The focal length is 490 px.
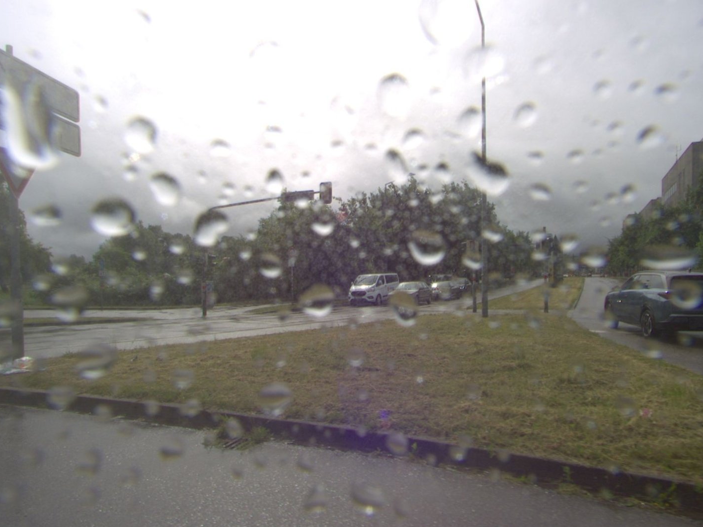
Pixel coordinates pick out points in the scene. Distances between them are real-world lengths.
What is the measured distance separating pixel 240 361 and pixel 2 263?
4932 centimetres

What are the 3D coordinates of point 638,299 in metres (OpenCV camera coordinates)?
(7.49, 0.89, 12.61)

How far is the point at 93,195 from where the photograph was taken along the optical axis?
8415 mm

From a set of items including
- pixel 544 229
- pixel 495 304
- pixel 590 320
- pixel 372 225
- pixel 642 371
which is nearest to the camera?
pixel 642 371

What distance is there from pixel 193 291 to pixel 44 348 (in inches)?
851

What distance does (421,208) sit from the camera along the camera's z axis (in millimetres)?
45145

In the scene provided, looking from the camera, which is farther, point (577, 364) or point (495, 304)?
point (495, 304)

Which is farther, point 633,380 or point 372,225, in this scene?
point 372,225

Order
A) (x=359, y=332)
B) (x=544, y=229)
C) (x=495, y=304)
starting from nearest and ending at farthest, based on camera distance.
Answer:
(x=359, y=332)
(x=544, y=229)
(x=495, y=304)

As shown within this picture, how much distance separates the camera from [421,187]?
151ft

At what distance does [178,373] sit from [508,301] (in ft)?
78.3

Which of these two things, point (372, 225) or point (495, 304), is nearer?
point (495, 304)

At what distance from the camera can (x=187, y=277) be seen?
109 ft

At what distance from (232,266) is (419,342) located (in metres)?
28.0

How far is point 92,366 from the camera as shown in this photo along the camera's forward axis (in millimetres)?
7671

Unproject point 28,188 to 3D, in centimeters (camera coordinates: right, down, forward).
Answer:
(-532, -118, 813)

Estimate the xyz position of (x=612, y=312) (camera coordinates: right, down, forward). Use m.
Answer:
(7.76, 1.39, 14.37)

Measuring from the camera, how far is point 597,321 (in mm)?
16952

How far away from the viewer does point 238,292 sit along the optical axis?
3566 centimetres

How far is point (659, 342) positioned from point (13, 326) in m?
23.0

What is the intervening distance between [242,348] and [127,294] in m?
26.8

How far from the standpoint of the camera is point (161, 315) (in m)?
24.9

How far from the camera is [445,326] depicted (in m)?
13.3
